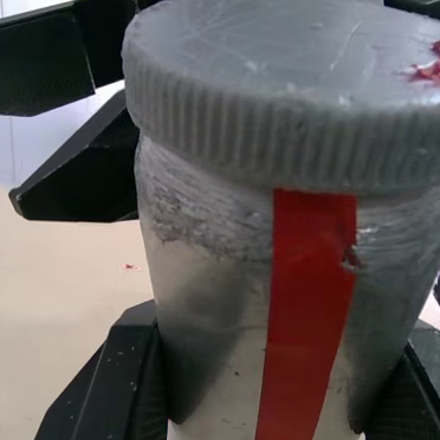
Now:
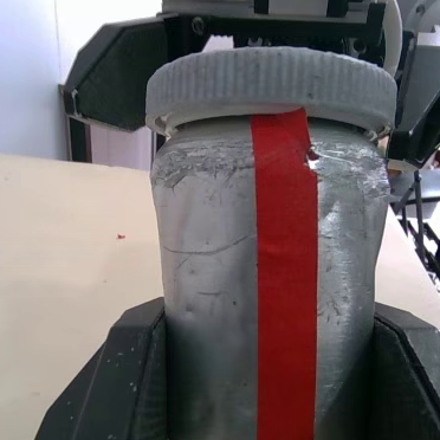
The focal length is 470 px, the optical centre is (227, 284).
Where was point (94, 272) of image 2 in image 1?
[113, 303]
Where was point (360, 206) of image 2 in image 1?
moved
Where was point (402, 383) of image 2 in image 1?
on the gripper
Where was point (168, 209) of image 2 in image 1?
moved
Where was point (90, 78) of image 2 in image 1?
moved
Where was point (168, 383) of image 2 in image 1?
on the gripper
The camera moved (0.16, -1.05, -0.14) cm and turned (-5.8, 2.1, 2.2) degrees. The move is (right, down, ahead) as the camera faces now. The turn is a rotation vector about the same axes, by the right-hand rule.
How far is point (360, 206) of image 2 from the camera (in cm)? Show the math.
Same point in image 1: it moved, so can't triangulate
Estimated depth ~ 7.6 cm
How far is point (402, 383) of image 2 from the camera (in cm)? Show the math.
Same point in image 1: it moves with the camera, so can't triangulate
Estimated depth ~ 7.0 cm
